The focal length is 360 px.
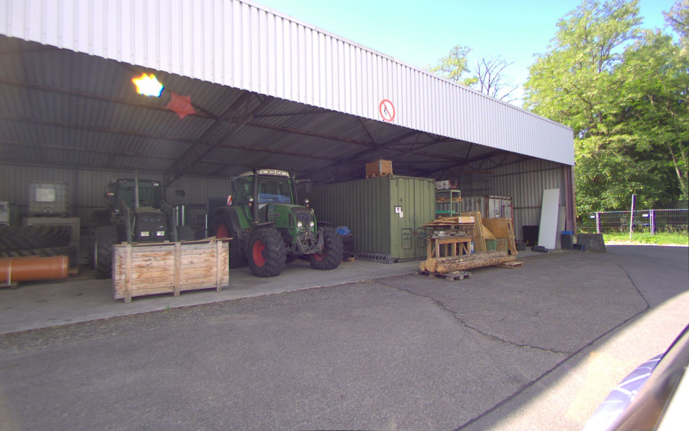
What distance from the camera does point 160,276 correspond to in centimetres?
661

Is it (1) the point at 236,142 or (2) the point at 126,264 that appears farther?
(1) the point at 236,142

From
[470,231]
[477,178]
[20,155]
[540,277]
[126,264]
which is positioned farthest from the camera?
[477,178]

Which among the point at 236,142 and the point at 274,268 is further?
the point at 236,142

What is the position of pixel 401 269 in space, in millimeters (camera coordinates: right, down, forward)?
(1745, 1582, 10123)

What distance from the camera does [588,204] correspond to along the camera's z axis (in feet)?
85.1

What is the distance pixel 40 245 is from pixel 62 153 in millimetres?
8267

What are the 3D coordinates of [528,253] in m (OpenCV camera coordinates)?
(7.54, 1.60, 14.25)

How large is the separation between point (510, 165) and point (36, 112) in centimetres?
2071

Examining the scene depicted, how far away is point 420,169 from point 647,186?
595 inches

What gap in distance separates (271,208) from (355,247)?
13.4ft

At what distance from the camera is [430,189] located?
13.3 m

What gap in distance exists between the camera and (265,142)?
15.9 metres

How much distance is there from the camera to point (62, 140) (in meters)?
13.8

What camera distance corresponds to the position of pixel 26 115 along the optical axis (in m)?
11.4

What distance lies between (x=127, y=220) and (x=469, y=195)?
1754cm

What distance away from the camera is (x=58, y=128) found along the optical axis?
12467 millimetres

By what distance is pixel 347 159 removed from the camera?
18.9 meters

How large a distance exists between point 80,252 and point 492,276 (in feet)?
41.9

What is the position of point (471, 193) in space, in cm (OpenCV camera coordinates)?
(793, -106, 2147)

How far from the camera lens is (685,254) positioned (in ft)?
46.7

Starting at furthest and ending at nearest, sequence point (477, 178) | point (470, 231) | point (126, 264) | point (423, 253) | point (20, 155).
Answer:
point (477, 178) > point (20, 155) > point (423, 253) > point (470, 231) > point (126, 264)

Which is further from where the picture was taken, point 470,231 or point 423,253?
point 423,253
